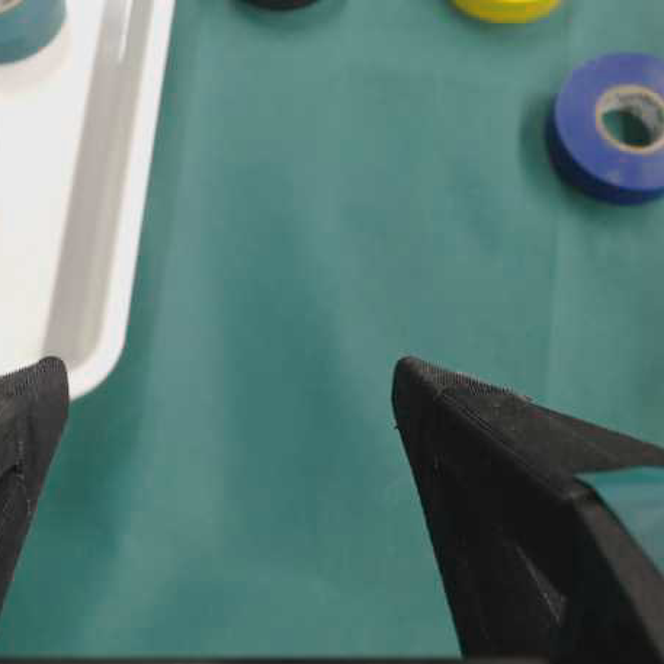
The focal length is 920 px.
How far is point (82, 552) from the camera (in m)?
0.404
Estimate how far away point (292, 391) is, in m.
0.427
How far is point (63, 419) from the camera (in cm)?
16.8
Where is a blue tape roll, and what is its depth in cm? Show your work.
Pixel: (638, 86)
Edge pixels: (617, 54), (617, 202)
Size in pixels = 202 − 54 = 148 px
Real size ≈ 7.7 cm
Distance from the camera = focal length × real size ÷ size in pixels = 920 × 7.7 ÷ 148 = 47.9 cm
